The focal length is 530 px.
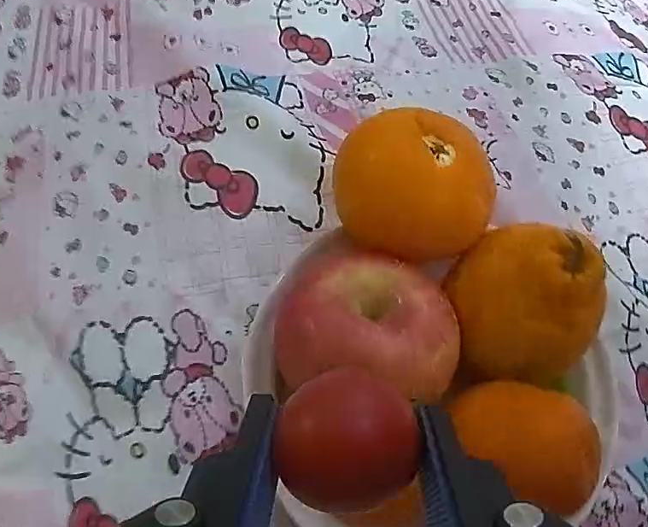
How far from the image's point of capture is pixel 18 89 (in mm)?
324

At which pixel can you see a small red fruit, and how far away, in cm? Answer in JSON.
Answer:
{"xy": [347, 438], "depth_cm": 10.2}

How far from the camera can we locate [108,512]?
21.5 cm

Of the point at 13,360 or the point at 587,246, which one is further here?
the point at 13,360

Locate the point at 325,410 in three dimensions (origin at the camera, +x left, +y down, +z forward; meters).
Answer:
(0.000, 0.030, 0.105)

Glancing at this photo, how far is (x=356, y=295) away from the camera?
0.22m

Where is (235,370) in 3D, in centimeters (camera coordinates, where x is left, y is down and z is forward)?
(4.5, 5.3, 25.8)

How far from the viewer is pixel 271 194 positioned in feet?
1.02

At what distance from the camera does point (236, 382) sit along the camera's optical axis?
256mm

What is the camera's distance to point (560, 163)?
35.3 centimetres

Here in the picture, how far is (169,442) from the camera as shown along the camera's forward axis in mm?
234

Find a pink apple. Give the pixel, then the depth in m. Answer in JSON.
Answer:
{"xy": [364, 323], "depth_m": 0.209}

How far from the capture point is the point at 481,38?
41.2 cm

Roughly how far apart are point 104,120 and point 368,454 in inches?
11.85

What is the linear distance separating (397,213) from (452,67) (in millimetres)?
220

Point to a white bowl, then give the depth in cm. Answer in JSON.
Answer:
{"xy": [597, 383], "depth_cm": 25.8}

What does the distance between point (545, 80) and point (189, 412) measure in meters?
0.36

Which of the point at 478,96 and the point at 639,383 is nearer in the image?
the point at 639,383

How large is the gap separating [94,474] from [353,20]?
0.38 metres

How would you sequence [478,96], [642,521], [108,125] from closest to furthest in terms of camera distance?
[642,521], [108,125], [478,96]
